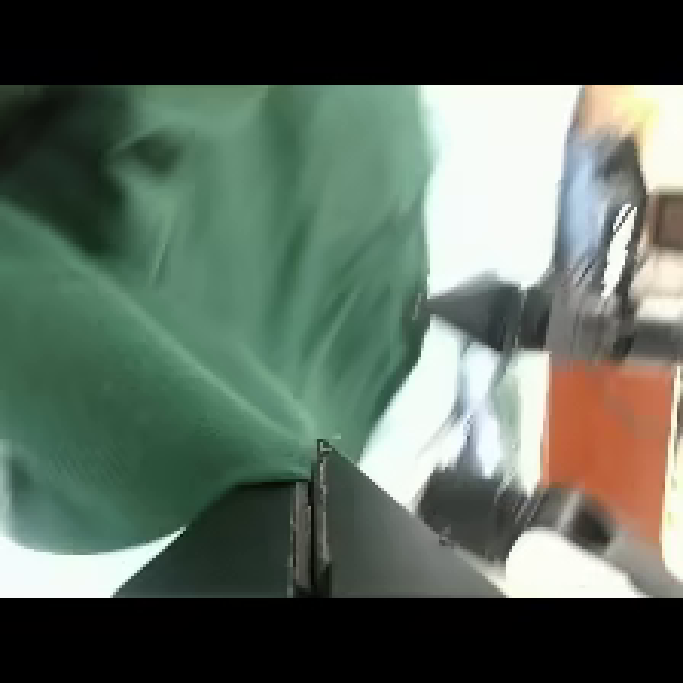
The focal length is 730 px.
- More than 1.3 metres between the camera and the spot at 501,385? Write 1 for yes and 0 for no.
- 0
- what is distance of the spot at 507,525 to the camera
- 0.638 metres
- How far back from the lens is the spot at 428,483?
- 0.706 metres
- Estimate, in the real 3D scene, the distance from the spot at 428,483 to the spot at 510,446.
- 0.179 metres
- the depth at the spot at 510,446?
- 0.842 metres
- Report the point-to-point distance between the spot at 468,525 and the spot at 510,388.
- 0.215 metres
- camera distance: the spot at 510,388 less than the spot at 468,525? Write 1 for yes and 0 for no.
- 0
